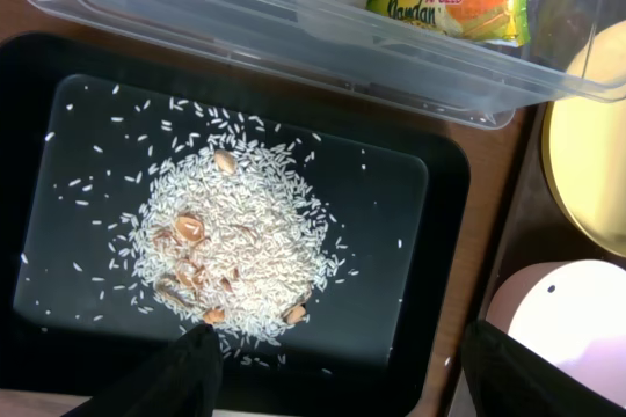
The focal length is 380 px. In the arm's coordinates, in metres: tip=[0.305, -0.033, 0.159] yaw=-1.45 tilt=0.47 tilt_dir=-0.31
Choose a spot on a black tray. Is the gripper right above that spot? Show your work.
Black tray: at (68, 360)
Spot straight below the gripper: (285, 249)
Gap right in the picture ≈ -0.132 m
Gap up in the picture ≈ -0.068 m
Picture right, in the arm's axes = (cos(yaw), sin(yaw)) = (cos(-1.45), sin(-1.45)) = (0.121, -0.993)
Picture up, in the arm's axes = (-sin(yaw), cos(yaw)) = (0.993, 0.121)
Move = gap right * picture right + gap up * picture up = -0.132 * (0.121, -0.993) + (-0.068) * (0.993, 0.121) = (-0.083, 0.123) m
Target = tip + move = (0.305, -0.033) + (-0.083, 0.123) = (0.222, 0.090) m
Distance to move = sqrt((-0.083)^2 + 0.123^2) = 0.148 m
Lined up (within 0.02 m)? 0.148 >= 0.02, so no
